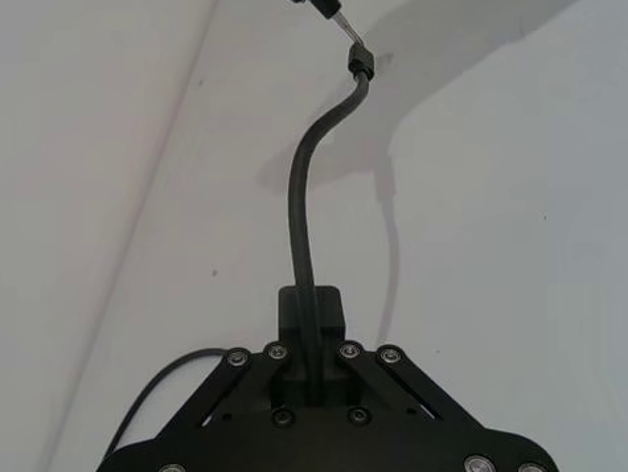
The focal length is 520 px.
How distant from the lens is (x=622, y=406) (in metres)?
0.217

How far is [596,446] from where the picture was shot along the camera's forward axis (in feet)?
0.701

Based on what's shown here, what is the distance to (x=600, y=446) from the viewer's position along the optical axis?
8.40 inches

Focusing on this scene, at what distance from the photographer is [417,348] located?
0.931ft
